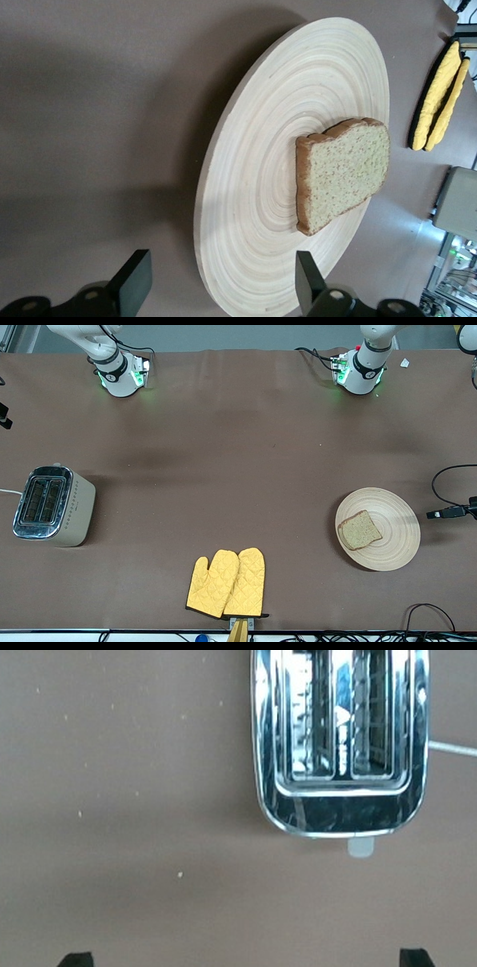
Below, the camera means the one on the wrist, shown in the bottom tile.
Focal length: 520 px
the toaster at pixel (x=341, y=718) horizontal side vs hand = right
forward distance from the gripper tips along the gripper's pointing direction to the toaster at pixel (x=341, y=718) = 293 mm
